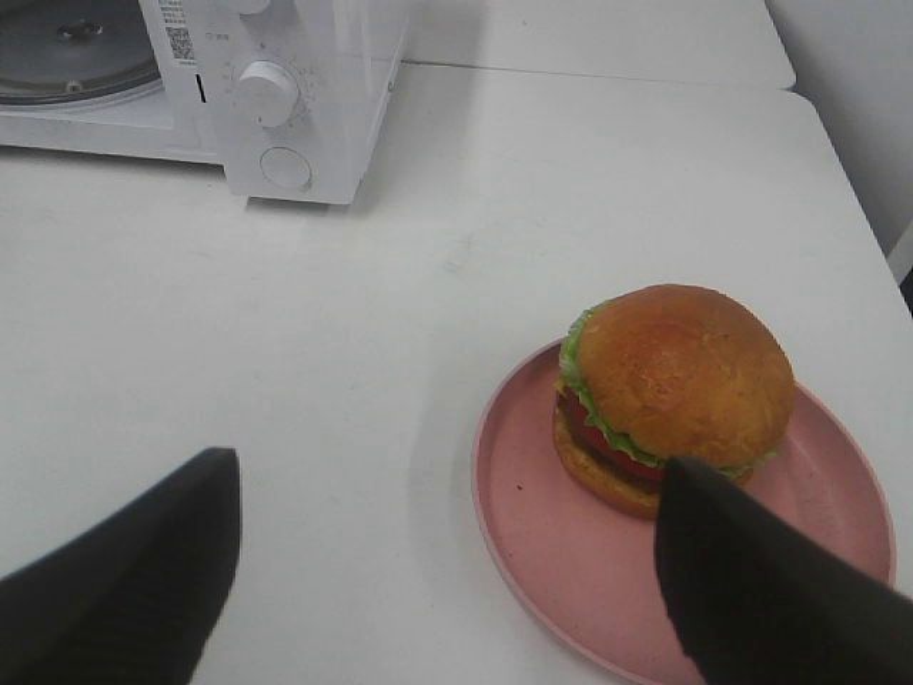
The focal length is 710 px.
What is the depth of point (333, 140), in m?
0.487
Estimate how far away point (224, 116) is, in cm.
48.0
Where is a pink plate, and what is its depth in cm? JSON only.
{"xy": [571, 572], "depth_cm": 35.0}
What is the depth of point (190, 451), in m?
0.400
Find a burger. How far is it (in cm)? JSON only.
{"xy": [674, 393], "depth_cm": 32.0}
